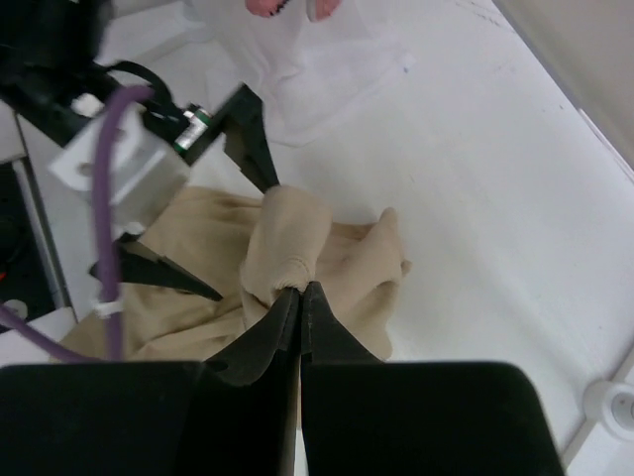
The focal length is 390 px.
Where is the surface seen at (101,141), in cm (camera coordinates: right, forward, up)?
(-8.9, 15.9, 4.1)

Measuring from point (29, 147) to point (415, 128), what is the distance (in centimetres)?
49.0

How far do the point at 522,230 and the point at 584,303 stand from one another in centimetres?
11.0

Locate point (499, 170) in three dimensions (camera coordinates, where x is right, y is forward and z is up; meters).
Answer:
(0.236, 0.508, 0.092)

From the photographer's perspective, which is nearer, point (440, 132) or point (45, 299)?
point (45, 299)

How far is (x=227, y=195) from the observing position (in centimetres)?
47.3

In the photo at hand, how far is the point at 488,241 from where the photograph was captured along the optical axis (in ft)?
1.56

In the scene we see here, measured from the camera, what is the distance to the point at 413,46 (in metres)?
0.56

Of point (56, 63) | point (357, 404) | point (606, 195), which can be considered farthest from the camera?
point (606, 195)

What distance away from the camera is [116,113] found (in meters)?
0.17

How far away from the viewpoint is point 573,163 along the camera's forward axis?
519 millimetres

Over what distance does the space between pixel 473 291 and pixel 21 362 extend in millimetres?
498

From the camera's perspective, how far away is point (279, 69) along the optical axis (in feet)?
1.69

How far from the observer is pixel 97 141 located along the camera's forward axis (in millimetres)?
159

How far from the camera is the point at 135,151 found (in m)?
0.17

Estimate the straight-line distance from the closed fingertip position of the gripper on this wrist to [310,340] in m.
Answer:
0.06

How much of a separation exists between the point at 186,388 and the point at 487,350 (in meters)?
0.46

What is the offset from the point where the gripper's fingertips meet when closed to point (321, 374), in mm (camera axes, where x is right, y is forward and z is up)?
(5, -116, 8)

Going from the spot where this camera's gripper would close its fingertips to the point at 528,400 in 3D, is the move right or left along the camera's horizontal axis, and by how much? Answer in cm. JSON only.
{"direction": "right", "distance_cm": 2.2}

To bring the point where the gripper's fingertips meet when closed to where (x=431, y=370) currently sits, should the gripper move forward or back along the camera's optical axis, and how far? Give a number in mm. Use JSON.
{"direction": "back", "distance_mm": 116}

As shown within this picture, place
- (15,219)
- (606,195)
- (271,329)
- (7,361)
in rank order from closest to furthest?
1. (271,329)
2. (7,361)
3. (15,219)
4. (606,195)

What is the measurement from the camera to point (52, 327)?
416 millimetres

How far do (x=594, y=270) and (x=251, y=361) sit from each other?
20.83 inches

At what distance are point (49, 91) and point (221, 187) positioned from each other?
25.7 cm

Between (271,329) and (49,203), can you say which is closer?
(271,329)

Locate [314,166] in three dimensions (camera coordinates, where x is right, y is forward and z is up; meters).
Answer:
(-0.006, 0.495, 0.094)
